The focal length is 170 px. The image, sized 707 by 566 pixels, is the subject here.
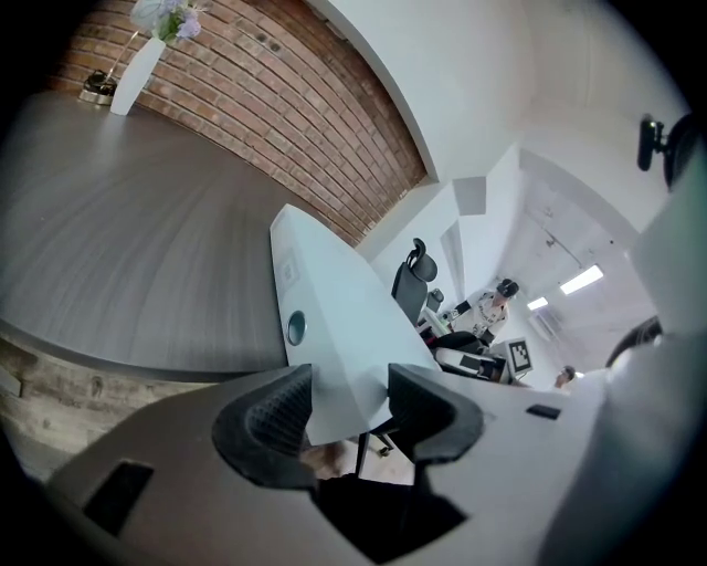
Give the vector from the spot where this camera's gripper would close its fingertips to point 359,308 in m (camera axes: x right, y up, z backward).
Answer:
(-0.002, 0.031, -0.031)

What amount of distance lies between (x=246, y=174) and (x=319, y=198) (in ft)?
1.455

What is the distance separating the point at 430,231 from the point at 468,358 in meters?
1.156

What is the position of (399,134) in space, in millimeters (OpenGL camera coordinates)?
(264, 844, -739)

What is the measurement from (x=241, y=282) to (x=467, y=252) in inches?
94.15

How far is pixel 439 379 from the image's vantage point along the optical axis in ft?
0.211

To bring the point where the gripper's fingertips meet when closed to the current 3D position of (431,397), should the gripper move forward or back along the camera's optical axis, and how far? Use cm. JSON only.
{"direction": "back", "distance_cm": 5.4}

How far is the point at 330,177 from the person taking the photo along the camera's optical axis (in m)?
0.788

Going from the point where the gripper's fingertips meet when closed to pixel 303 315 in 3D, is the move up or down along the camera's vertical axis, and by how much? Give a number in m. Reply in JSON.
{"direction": "up", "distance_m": 0.029}

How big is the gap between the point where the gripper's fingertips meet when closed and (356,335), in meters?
0.018

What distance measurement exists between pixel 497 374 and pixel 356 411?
0.262m

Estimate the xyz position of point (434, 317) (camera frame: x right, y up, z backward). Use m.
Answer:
(0.742, -0.312, -1.402)

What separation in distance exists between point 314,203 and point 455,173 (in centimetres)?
93.5

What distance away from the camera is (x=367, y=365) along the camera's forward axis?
0.105 meters

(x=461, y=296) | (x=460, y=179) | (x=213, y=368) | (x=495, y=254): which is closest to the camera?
(x=213, y=368)

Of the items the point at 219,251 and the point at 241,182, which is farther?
the point at 241,182

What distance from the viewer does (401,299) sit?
73.6 centimetres

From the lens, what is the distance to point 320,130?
60.0cm

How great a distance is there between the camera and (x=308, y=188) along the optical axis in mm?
780

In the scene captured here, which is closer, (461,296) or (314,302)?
(314,302)

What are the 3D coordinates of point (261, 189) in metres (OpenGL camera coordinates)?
(-0.287, 0.295, -0.446)

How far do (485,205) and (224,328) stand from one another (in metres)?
1.517

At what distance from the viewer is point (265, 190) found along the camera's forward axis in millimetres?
470

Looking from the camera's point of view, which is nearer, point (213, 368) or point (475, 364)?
point (213, 368)

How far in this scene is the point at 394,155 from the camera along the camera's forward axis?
2.725 ft

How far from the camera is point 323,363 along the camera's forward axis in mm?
101

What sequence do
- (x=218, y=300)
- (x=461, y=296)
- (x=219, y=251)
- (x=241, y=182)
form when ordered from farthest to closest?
(x=461, y=296) → (x=241, y=182) → (x=219, y=251) → (x=218, y=300)
